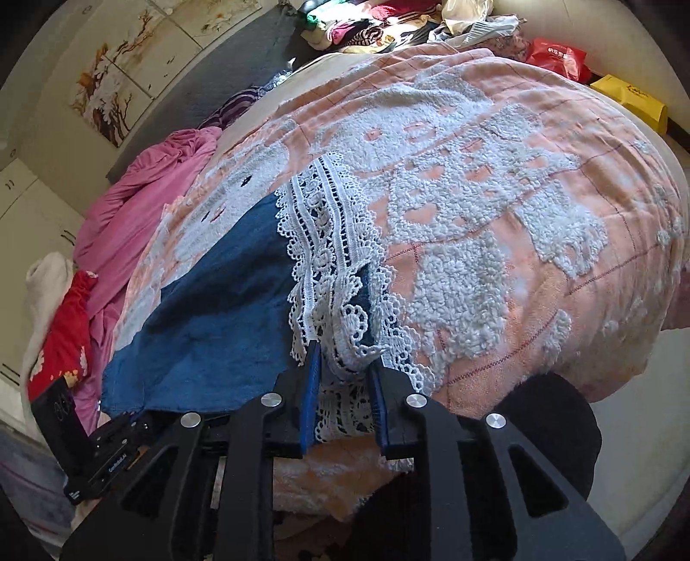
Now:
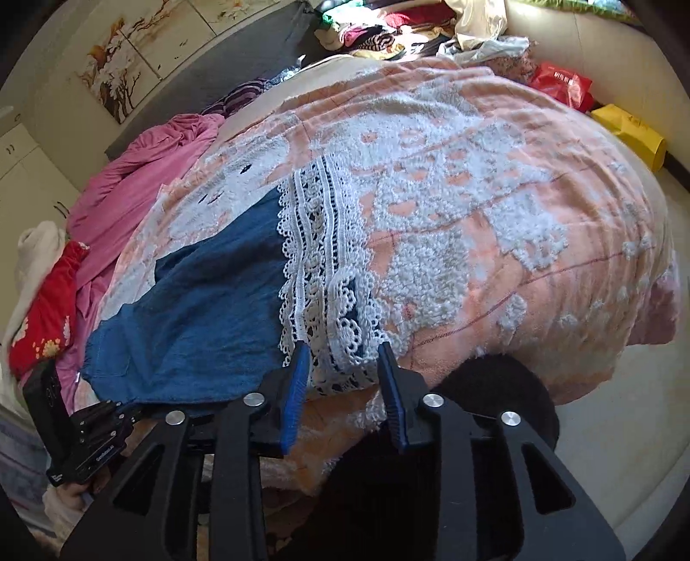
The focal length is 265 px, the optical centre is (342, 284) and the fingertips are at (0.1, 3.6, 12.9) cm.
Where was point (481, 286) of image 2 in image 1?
[522, 303]
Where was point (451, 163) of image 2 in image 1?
[468, 156]
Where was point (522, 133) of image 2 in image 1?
[538, 115]
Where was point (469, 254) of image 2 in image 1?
[505, 266]
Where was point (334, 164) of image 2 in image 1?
[332, 161]
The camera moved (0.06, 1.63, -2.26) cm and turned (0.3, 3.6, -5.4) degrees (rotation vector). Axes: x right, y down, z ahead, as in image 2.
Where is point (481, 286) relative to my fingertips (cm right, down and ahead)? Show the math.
Match in image 1: (522, 303)
Lens distortion: too large to triangulate
Depth ≈ 12.9 cm
Right of the camera ≈ 7.5 cm
Down from the camera ≈ 0.1 cm
Offset = (right, down, depth) − fingertips = (7.5, 0.1, 12.9) − (0.1, 3.6, 12.9) = (7.4, -3.5, 0.0) cm
Would closing now pinch that exact spot? no
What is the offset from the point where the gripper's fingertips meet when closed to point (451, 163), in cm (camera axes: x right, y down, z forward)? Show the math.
Match in image 1: (468, 156)
Lens distortion: too large to triangulate
Depth ≈ 20.3 cm
Right of the camera ≈ 9.7 cm
Down from the camera ≈ -10.7 cm
Offset = (right, down, depth) − fingertips = (9.7, -10.7, 20.3) − (0.1, 3.6, 12.9) = (9.6, -14.3, 7.4) cm
Would closing now pinch that exact spot? no
